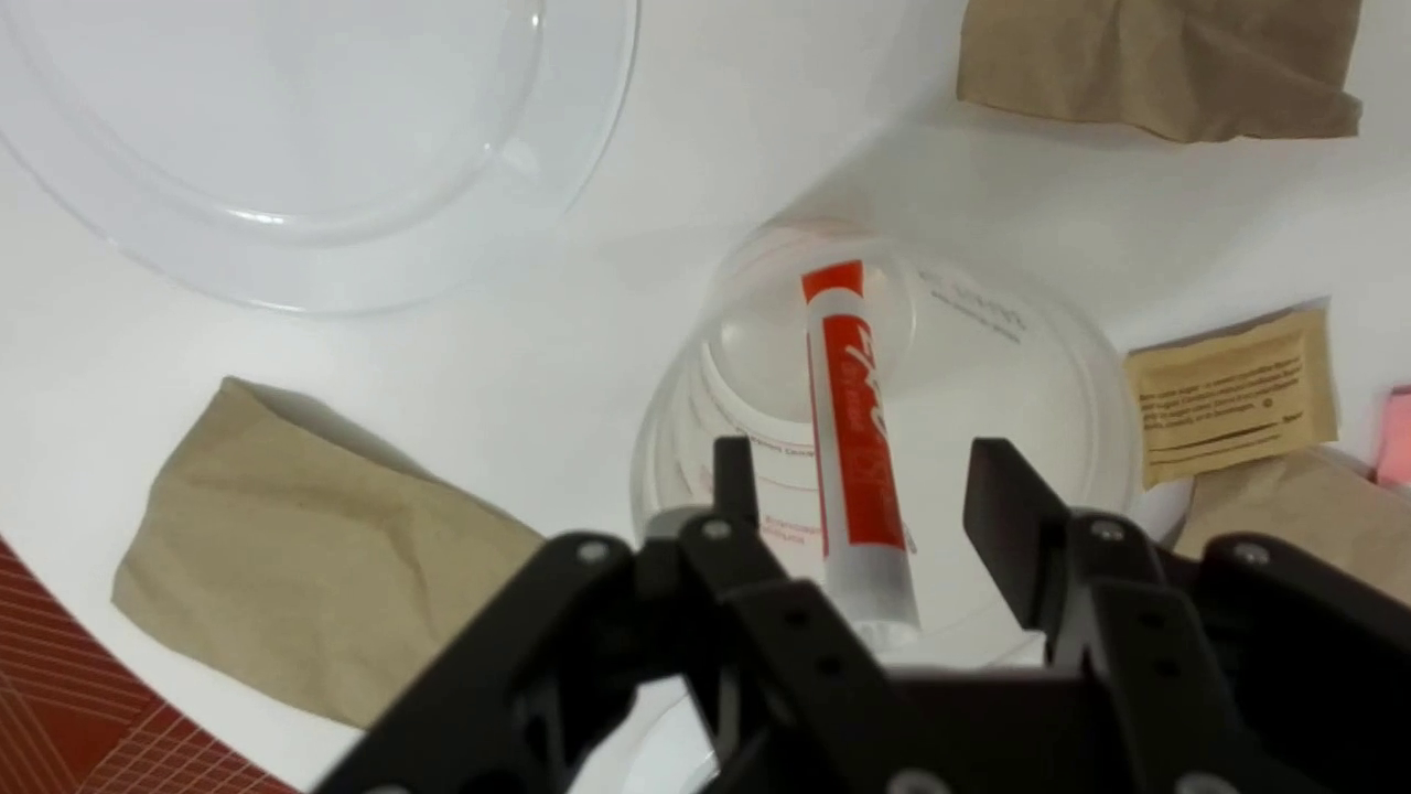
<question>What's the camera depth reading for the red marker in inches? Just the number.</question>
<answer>7.5</answer>
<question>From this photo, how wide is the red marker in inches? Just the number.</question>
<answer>0.7</answer>
